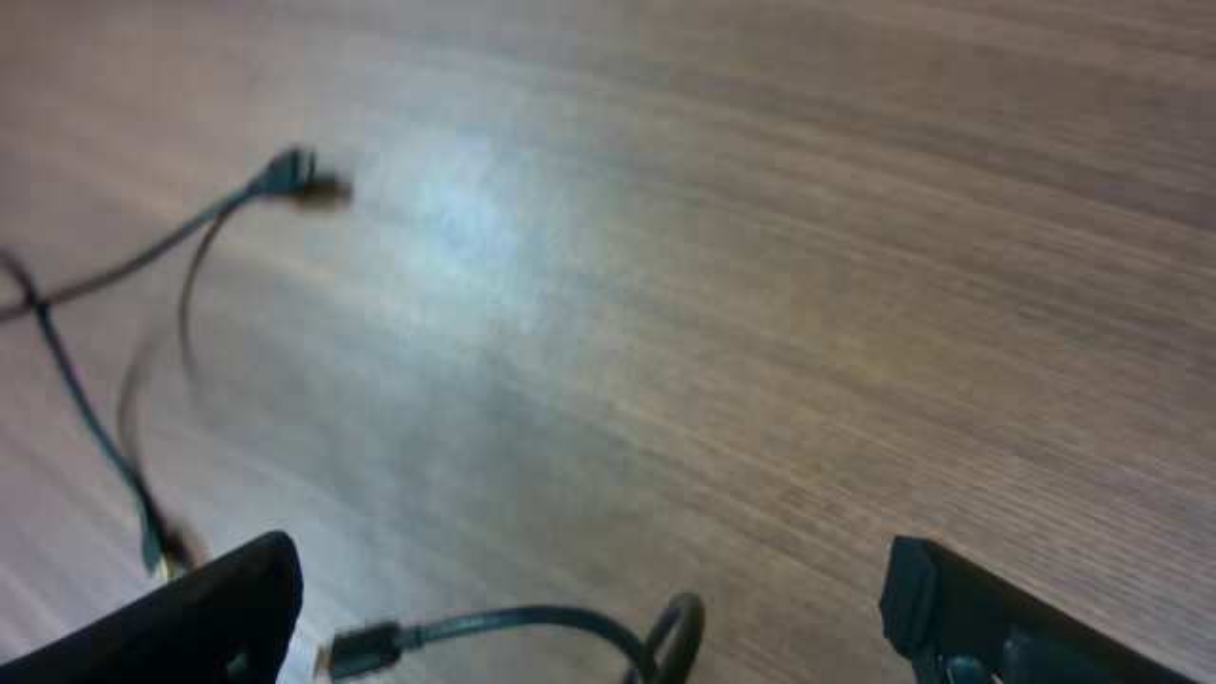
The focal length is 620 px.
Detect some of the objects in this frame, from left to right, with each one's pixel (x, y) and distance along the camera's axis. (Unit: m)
1. black cable: [291, 171], 0.325 m
2. black cable: [669, 650], 0.236 m

